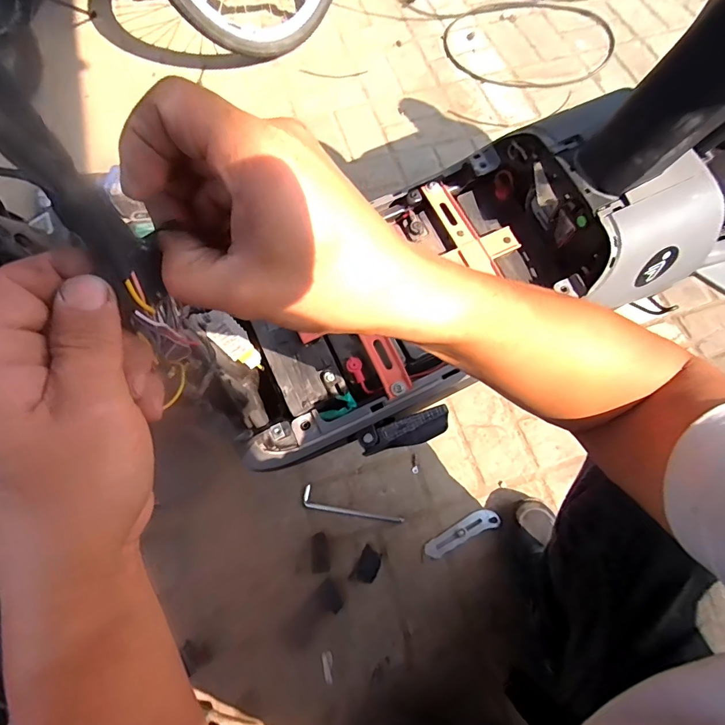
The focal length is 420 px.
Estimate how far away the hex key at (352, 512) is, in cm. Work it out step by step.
Edges: (304, 486), (402, 523)
True size across the view ~ 18.0 cm
Apparent size = sqrt((402 - 304)**2 + (523 - 486)**2) = 105 px
Depth = focal length * true size / apparent size = 420 * 18.0 / 105 = 72.0 cm
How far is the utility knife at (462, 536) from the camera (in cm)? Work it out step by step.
Edges: (423, 553), (498, 514)
True size across the view ~ 14.0 cm
Apparent size = sqrt((498 - 423)**2 + (553 - 514)**2) = 85 px
Depth = focal length * true size / apparent size = 420 * 14.0 / 85 = 69.2 cm
